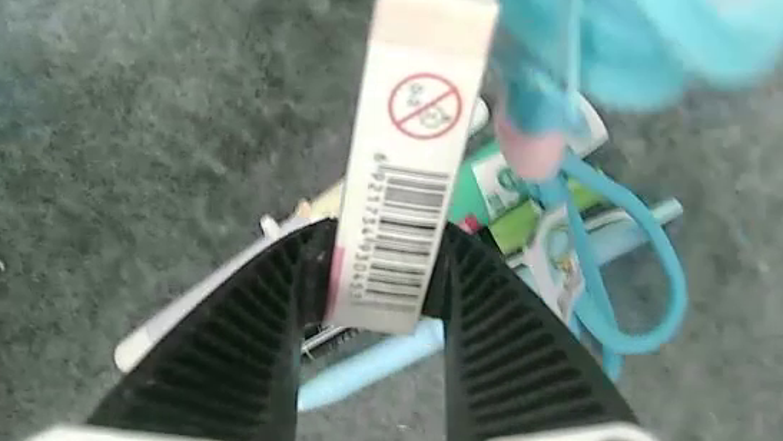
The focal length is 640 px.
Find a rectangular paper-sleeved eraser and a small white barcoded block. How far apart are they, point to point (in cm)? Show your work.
Rectangular paper-sleeved eraser: at (431, 80), depth ≈ 9.8 cm
Small white barcoded block: at (411, 182), depth ≈ 10.8 cm
Difference in the image plane ≈ 1.6 cm
Depth difference = 10.8 - 9.8 = 1.0 cm
Total distance = sqrt(difference in the image plane^2 + depth difference^2) = sqrt(1.6^2 + 1.0^2) = 1.9 cm
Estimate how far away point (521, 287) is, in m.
0.109
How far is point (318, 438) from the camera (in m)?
0.220
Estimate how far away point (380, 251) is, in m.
0.114
